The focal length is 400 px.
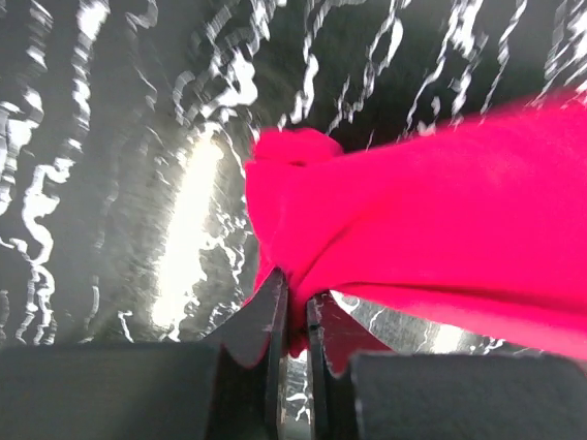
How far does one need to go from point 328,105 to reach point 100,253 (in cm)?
23.9

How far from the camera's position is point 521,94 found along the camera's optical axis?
13.48 inches

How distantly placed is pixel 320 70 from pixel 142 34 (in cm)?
14.7

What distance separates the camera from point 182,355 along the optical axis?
4.1 centimetres

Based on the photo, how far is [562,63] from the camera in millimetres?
338

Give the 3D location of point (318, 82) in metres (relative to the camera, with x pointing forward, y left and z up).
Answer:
(0.339, -0.021, 0.115)

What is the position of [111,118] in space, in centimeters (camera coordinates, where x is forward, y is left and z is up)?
(34.1, 15.2, 8.5)

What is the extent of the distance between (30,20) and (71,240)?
7.09 inches

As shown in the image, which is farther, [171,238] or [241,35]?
[171,238]

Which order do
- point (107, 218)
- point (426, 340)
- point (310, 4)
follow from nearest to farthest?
point (310, 4) → point (107, 218) → point (426, 340)

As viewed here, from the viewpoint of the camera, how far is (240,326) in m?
0.091

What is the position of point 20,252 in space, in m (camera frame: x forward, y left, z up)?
(0.362, 0.244, -0.029)

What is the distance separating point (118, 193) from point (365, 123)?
0.222 meters

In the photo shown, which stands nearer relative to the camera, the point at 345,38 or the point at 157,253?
the point at 345,38

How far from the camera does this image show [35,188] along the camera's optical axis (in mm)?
351

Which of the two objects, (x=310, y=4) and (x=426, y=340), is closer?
(x=310, y=4)

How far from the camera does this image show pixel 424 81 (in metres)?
0.340

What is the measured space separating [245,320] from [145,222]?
28.9cm

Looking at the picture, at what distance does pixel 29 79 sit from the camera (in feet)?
1.097

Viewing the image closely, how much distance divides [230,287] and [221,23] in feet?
0.738

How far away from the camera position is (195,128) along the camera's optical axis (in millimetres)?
344

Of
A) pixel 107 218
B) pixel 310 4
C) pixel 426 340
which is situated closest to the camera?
pixel 310 4

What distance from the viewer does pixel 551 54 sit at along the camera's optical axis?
0.337 m
